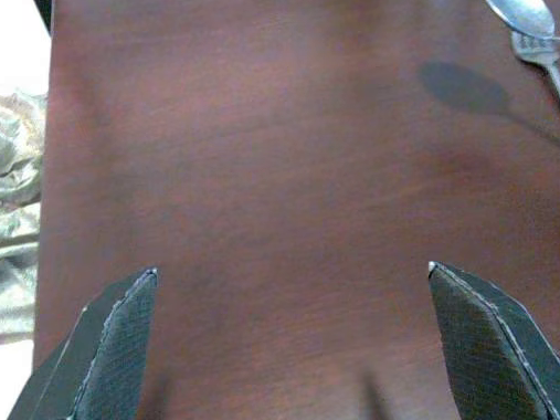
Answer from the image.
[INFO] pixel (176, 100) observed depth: 28.1 centimeters
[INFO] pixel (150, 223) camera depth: 20.9 centimeters
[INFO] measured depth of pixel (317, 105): 26.4 centimeters
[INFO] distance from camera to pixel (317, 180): 21.9 centimeters
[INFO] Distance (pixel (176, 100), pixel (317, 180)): 11.7 centimeters
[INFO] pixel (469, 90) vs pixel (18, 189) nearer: Pixel (469, 90)
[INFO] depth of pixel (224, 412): 14.5 centimeters
